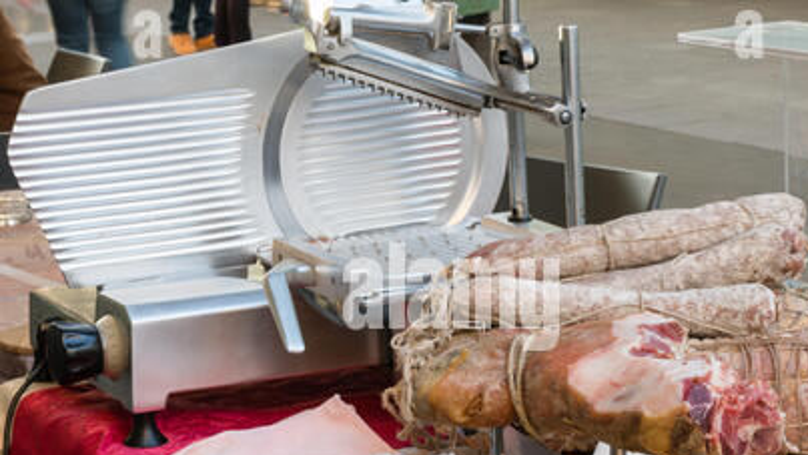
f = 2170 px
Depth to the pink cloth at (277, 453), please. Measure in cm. 266.7 centimetres
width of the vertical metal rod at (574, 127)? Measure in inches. 0.9 inches
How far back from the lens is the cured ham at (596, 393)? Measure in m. 2.115 metres
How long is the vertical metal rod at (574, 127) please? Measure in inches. 9.9 inches
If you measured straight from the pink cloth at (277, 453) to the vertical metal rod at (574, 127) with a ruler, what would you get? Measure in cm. 54.4 centimetres
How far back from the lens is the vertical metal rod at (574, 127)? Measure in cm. 268.6 centimetres
